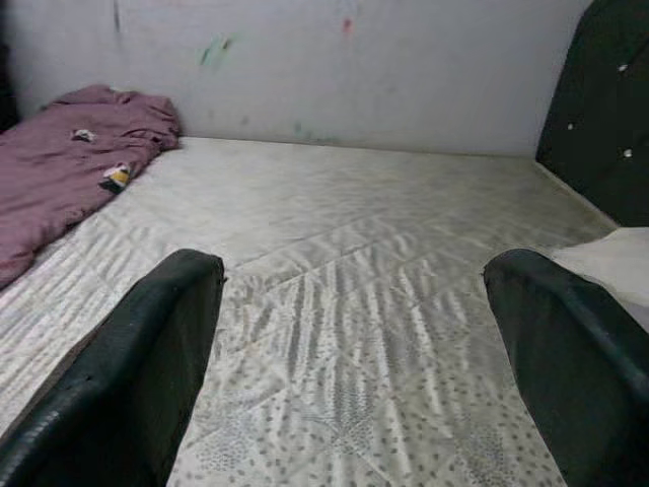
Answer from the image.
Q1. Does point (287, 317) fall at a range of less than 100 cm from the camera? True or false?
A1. True

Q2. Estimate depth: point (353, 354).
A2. 59.7 cm

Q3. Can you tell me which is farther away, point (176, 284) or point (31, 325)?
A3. Point (31, 325)

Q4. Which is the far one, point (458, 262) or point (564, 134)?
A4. Point (564, 134)

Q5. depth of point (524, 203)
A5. 110.4 cm

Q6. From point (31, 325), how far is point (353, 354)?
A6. 48.3 cm

